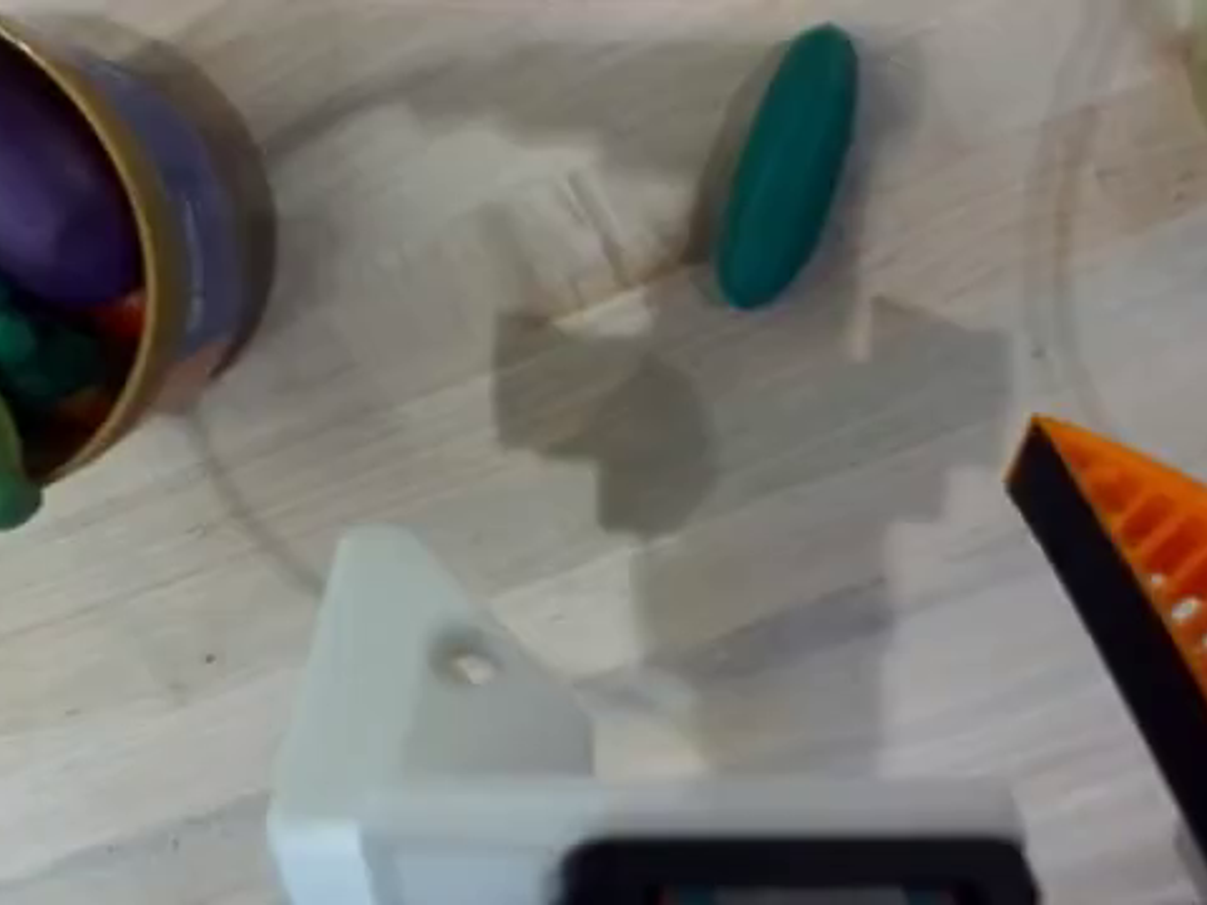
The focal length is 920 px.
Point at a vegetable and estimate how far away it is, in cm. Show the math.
Location: (788, 164)
Opposite edges: (737, 152), (839, 182)
Apparent span = sqrt((839 - 737)^2 + (182 - 152)^2) = 106 px
True span: about 3.5 cm
Depth = focal length * true span / apparent span = 920 * 3.5 / 106 = 30.4 cm
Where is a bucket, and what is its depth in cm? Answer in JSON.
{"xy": [197, 240], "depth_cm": 28.1}
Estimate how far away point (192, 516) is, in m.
0.36
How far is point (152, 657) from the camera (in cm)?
37.1
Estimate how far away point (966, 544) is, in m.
0.35
